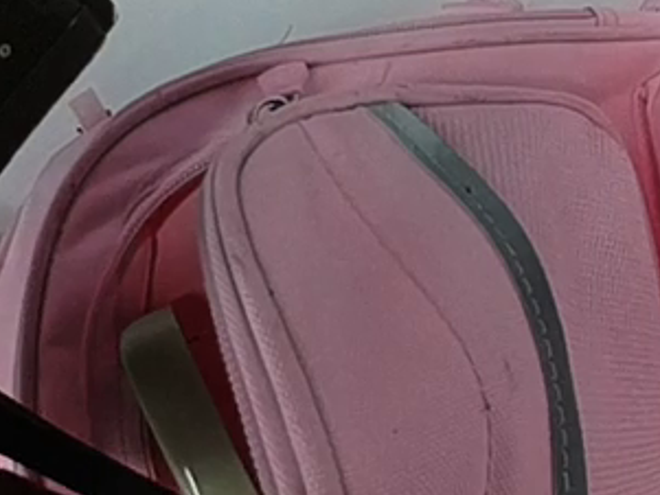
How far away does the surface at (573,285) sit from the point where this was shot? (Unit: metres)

0.160 metres

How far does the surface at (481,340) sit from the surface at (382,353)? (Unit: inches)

1.0 inches

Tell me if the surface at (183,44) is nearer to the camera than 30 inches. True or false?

True

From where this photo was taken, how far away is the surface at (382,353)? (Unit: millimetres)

125 millimetres

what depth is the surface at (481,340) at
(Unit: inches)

5.5 inches

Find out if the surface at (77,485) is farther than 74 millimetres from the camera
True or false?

True

